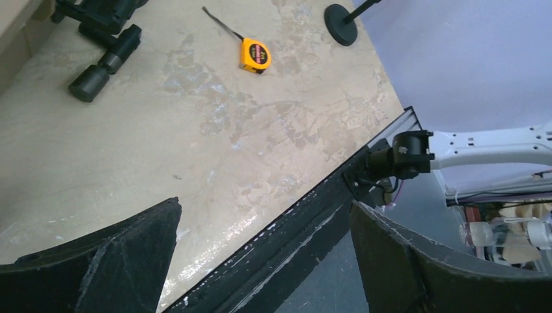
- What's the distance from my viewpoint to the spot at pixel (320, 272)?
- Roughly 19.7 in from the viewpoint.
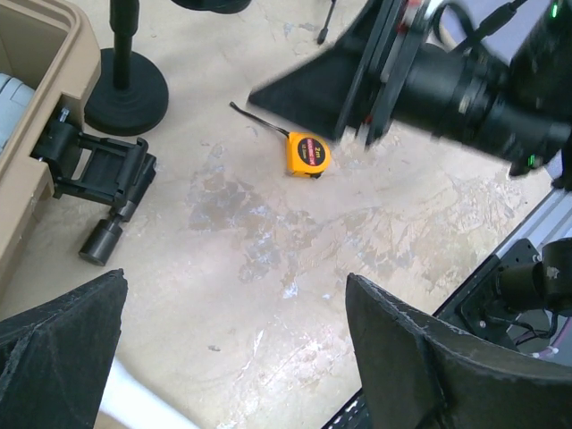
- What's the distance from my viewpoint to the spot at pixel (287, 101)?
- Roughly 10.9 in from the viewpoint.
